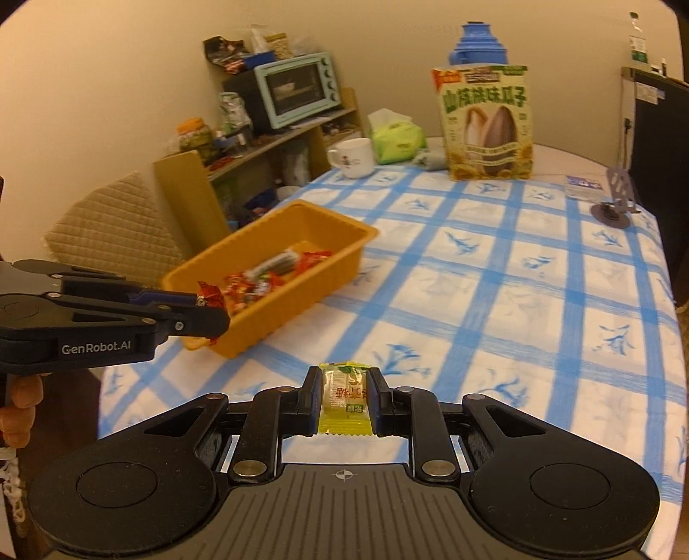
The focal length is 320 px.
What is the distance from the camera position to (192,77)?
1.056 metres

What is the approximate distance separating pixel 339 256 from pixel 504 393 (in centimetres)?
23.8

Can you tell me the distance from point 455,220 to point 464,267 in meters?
0.127

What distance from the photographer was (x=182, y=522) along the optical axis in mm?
38

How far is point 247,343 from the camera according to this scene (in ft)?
1.239

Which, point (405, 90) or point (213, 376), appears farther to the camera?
point (405, 90)

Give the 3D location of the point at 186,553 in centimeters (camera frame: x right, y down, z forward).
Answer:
(-2.4, 3.9, 3.3)

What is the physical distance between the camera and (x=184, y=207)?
3.684ft

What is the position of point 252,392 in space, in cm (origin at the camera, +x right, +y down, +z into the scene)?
(-10.2, 10.4, 33.4)

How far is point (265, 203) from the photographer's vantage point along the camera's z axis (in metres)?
1.338

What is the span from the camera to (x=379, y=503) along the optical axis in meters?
0.048

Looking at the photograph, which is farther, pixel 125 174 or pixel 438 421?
pixel 125 174

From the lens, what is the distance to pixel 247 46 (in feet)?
3.838

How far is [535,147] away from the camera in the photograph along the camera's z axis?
0.713 meters

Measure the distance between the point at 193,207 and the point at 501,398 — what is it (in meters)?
1.166

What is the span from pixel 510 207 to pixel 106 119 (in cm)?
136.4

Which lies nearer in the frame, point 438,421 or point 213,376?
point 438,421

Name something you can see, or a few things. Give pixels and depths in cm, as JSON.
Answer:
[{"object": "yellow-green candy", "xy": [345, 401], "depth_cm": 12.2}]
